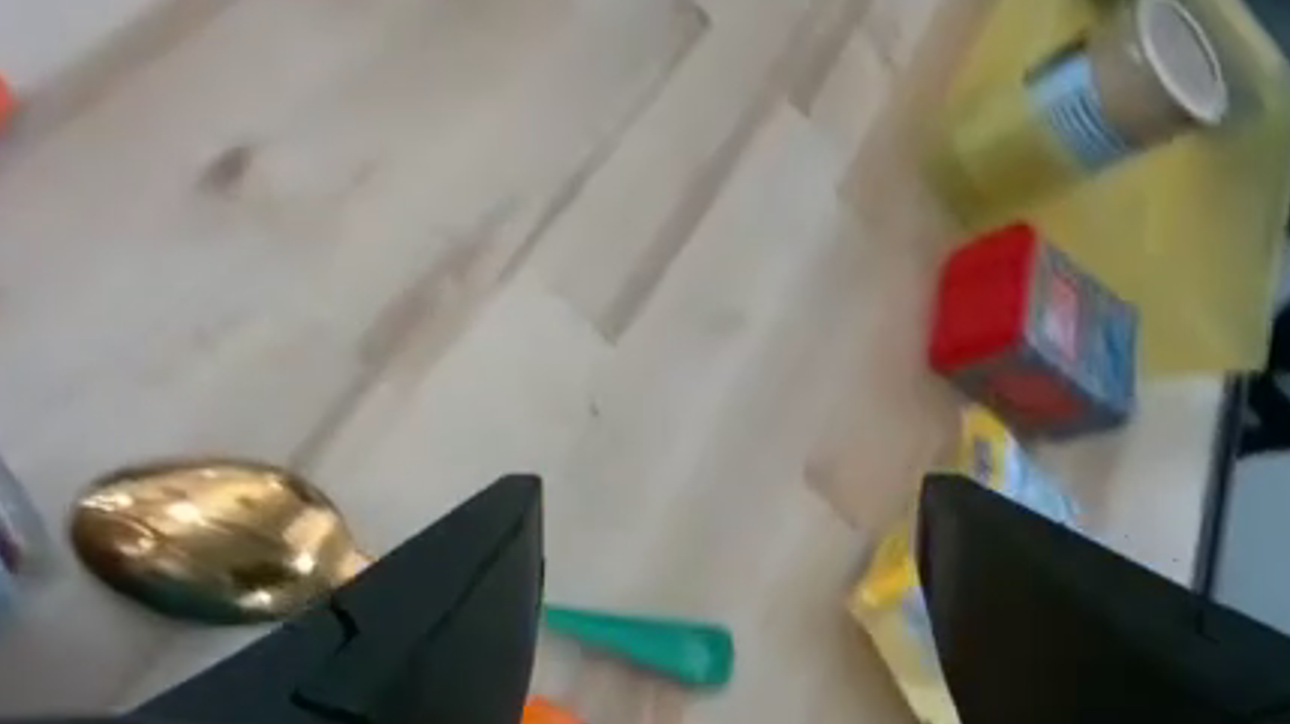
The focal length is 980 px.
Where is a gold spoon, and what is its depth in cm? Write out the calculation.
Location: (211, 539)
Edge pixels: (218, 458), (218, 623)
Apparent size = 623 - 458 = 165 px
Physical size ~ 4.1 cm
Distance = focal length * physical size / apparent size = 980 * 4.1 / 165 = 24.4 cm
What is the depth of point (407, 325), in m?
0.299
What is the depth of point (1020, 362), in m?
0.402
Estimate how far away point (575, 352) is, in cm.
33.0
